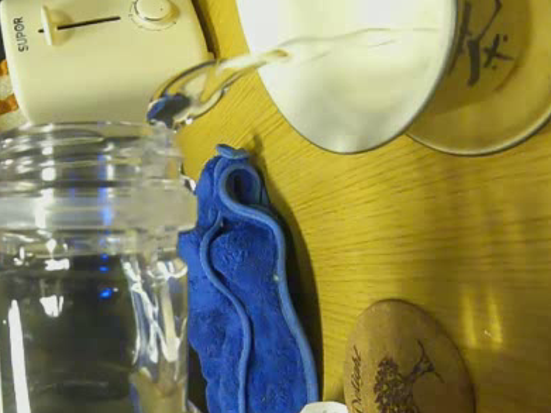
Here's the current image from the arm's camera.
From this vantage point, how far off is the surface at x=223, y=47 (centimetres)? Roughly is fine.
31 cm
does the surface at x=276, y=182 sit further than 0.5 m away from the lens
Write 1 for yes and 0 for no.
0
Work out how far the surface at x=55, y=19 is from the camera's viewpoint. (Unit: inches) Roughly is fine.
10 in
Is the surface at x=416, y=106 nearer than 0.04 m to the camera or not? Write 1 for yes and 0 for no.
0
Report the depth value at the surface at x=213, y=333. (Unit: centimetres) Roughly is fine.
28 cm
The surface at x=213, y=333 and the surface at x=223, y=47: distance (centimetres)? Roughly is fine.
22 cm
